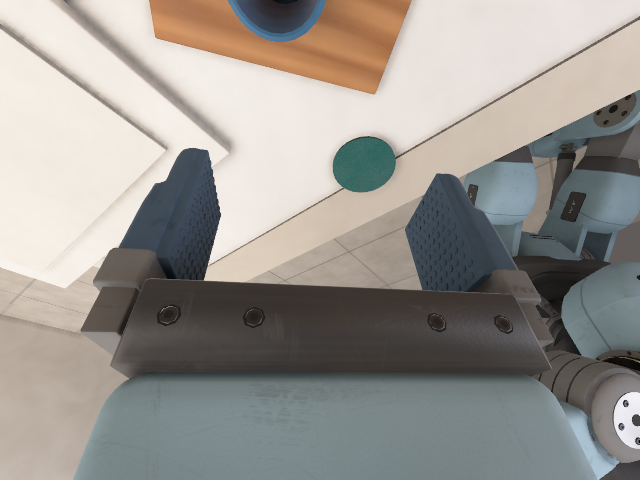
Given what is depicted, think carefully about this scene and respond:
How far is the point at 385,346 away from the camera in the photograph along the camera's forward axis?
2.44 inches

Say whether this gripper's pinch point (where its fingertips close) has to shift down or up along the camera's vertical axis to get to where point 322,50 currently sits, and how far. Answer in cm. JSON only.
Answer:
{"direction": "up", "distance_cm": 19.6}

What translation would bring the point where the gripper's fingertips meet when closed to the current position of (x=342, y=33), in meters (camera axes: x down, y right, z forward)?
(-0.207, 0.024, 0.178)

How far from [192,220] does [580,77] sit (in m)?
0.49

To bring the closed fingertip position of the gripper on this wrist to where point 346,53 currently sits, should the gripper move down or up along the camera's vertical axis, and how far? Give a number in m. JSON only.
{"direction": "up", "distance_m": 0.195}

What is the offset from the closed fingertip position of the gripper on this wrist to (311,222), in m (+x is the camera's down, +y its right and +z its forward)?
(-0.014, -0.018, 0.418)

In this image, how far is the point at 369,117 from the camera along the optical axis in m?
0.39

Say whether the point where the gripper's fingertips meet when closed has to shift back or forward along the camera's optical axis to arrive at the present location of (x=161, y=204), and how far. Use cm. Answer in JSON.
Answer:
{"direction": "back", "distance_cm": 4.3}

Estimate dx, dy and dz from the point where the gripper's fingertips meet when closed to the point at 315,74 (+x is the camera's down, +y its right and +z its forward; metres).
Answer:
(-0.180, -0.006, 0.209)

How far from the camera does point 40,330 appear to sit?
2684mm

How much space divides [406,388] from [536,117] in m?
0.49

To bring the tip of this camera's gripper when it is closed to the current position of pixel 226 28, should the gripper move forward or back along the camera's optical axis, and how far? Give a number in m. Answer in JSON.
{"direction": "forward", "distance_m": 0.171}

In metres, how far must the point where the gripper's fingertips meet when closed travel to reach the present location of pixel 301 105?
0.29

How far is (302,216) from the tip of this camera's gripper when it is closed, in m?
0.41

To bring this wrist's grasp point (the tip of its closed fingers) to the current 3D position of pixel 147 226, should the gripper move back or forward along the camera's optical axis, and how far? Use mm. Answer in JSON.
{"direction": "back", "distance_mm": 49}

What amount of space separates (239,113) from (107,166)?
21.4 centimetres

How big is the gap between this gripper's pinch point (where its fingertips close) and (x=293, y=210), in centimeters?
40.3

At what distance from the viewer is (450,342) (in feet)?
0.21

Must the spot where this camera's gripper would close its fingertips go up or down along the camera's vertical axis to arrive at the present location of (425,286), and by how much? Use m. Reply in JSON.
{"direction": "down", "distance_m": 0.041}

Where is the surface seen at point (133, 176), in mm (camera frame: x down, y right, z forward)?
(-97, -284, 425)
